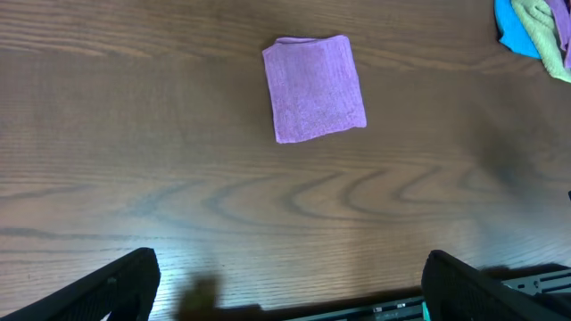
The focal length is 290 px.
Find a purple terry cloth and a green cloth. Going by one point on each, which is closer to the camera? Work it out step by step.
Purple terry cloth: at (318, 107), depth ≈ 45.0 cm
Green cloth: at (538, 22), depth ≈ 57.8 cm
Comparison: 45.0 < 57.8
Answer: purple terry cloth
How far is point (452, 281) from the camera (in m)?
0.08
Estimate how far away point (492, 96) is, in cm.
56.1
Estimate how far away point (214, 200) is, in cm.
42.2
